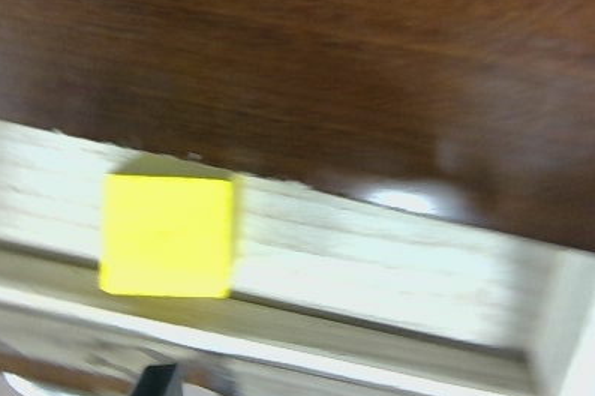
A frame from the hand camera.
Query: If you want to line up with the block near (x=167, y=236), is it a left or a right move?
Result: left
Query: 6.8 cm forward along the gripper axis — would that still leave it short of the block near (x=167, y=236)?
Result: yes
